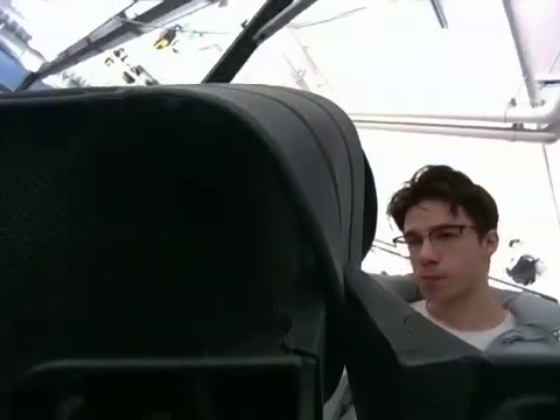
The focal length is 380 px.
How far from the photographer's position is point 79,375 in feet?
0.116

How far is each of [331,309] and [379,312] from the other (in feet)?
0.048

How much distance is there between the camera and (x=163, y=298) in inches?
5.17

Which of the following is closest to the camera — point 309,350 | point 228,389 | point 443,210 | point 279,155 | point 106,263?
point 228,389

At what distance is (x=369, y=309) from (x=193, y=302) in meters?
0.077

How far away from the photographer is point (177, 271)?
131 millimetres

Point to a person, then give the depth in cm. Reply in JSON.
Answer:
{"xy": [449, 274], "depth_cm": 57.6}

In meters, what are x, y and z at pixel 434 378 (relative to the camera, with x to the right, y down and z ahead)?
(0.019, 0.020, 0.045)

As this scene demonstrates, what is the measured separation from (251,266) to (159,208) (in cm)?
3.6

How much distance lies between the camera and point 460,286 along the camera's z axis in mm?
579

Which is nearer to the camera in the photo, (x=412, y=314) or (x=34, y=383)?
(x=34, y=383)

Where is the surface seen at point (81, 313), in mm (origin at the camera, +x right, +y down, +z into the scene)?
(-66, 34, 126)

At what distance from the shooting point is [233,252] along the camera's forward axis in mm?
132

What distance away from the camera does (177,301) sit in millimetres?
132

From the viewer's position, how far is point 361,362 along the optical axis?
0.074 meters

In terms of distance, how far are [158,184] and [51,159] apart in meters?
0.030

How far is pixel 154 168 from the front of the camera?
4.63 inches

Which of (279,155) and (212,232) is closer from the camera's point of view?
(279,155)
